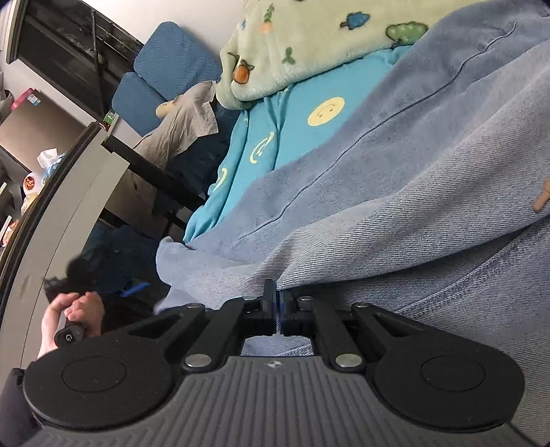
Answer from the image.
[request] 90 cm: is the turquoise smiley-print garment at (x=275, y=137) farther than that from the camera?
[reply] no
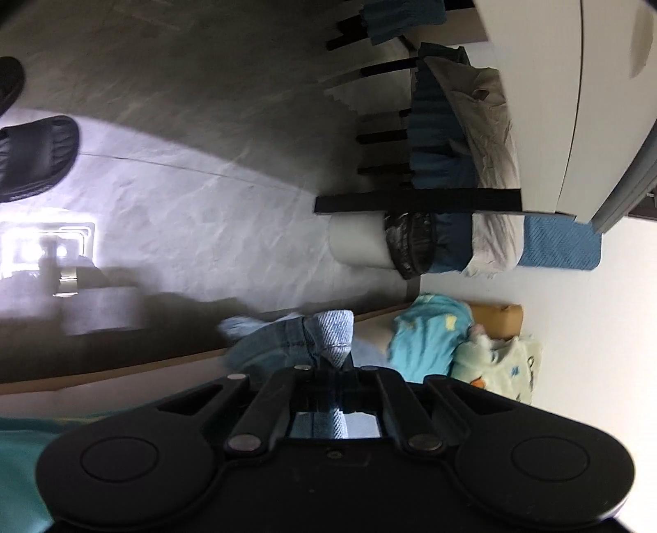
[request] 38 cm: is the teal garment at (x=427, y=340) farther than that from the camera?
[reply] yes
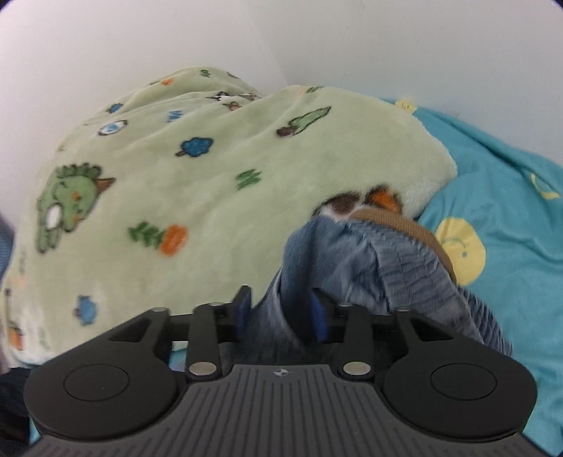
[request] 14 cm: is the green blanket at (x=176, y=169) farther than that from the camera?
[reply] yes
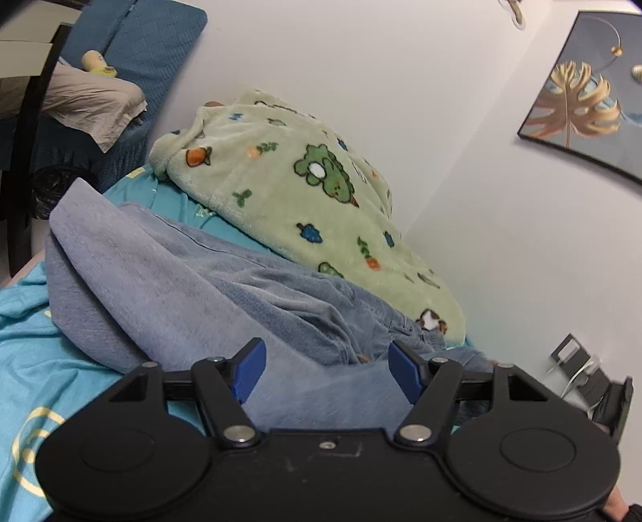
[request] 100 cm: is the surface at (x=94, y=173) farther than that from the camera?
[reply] no
